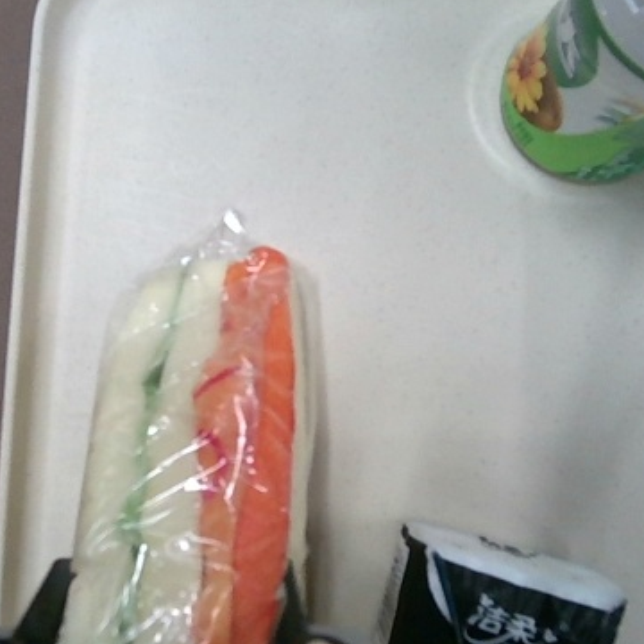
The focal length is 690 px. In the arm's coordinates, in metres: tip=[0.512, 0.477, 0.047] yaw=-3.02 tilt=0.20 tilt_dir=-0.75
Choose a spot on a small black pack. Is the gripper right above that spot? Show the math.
Small black pack: pixel (505, 623)
Spot straight below the gripper: (177, 588)
Error right in the picture ~ 0.075 m
Error up in the picture ~ -0.013 m
Picture right, in the arm's axes = (cos(yaw), sin(yaw)) = (cos(-3.02), sin(-3.02)) = (-0.993, -0.121)
Picture up, in the arm's axes = (-sin(yaw), cos(yaw)) = (0.121, -0.993)
Move = error right * picture right + error up * picture up = 0.075 * (-0.993, -0.121) + (-0.013) * (0.121, -0.993) = (-0.076, 0.004) m
New position = tip + move = (0.512, 0.477) + (-0.076, 0.004) = (0.436, 0.481) m
Distance to move = sqrt((-0.076)**2 + 0.004**2) = 0.076 m
Lined up (within 0.02 m)? 0.076 >= 0.02, so no
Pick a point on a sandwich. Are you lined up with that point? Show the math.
Sandwich: pixel (185, 496)
Spot straight below the gripper: (177, 588)
Error right in the picture ~ 0.005 m
Error up in the picture ~ 0.024 m
Picture right, in the arm's axes = (cos(yaw), sin(yaw)) = (cos(-3.02), sin(-3.02)) = (-0.993, -0.121)
Picture up, in the arm's axes = (-sin(yaw), cos(yaw)) = (0.121, -0.993)
Move = error right * picture right + error up * picture up = 0.005 * (-0.993, -0.121) + 0.024 * (0.121, -0.993) = (-0.002, -0.024) m
New position = tip + move = (0.512, 0.477) + (-0.002, -0.024) = (0.510, 0.453) m
Distance to move = sqrt((-0.002)**2 + (-0.024)**2) = 0.024 m
Lined up (within 0.02 m)? 0.024 >= 0.02, so no
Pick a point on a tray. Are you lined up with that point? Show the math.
Tray: pixel (408, 371)
Spot straight below the gripper: (177, 588)
Error right in the picture ~ 0.058 m
Error up in the picture ~ 0.047 m
Picture right, in the arm's axes = (cos(yaw), sin(yaw)) = (cos(-3.02), sin(-3.02)) = (-0.993, -0.121)
Picture up, in the arm's axes = (-sin(yaw), cos(yaw)) = (0.121, -0.993)
Move = error right * picture right + error up * picture up = 0.058 * (-0.993, -0.121) + 0.047 * (0.121, -0.993) = (-0.052, -0.054) m
New position = tip + move = (0.512, 0.477) + (-0.052, -0.054) = (0.460, 0.423) m
Distance to move = sqrt((-0.052)**2 + (-0.054)**2) = 0.075 m
Lined up (within 0.02 m)? 0.075 >= 0.02, so no
